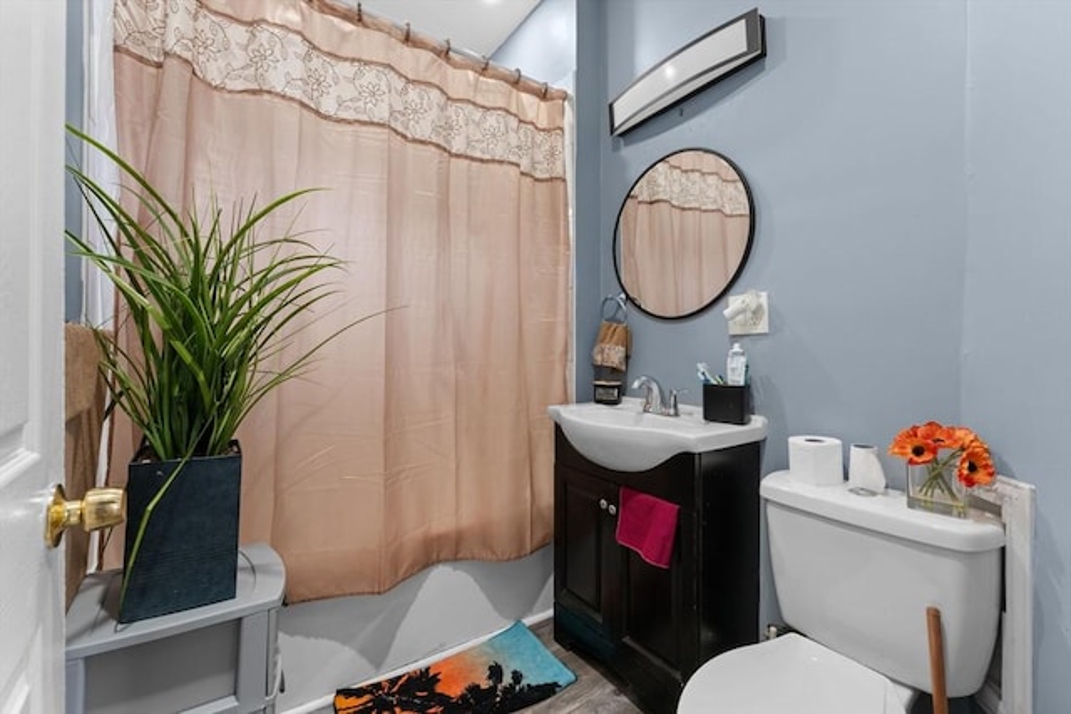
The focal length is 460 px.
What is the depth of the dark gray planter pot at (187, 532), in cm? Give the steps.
Edge pixels: (145, 446), (137, 621)
Physical size ~ 30.6 cm
Apparent size = sqrt((145 - 137)**2 + (621 - 446)**2) = 175 px
Depth = focal length * physical size / apparent size = 460 * 30.6 / 175 = 80.4 cm
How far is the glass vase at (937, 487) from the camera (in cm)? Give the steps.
Edge pixels: (906, 491), (967, 491)
Physical size ~ 12.6 cm
Apparent size = 967 - 906 = 61 px
Depth = focal length * physical size / apparent size = 460 * 12.6 / 61 = 95.0 cm
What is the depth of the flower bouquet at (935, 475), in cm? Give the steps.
Edge pixels: (889, 453), (991, 453)
Physical size ~ 20.8 cm
Apparent size = 991 - 889 = 102 px
Depth = focal length * physical size / apparent size = 460 * 20.8 / 102 = 93.8 cm
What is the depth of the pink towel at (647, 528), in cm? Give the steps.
Edge pixels: (655, 496), (644, 562)
Physical size ~ 18.5 cm
Apparent size = sqrt((655 - 644)**2 + (562 - 496)**2) = 67 px
Depth = focal length * physical size / apparent size = 460 * 18.5 / 67 = 127.0 cm
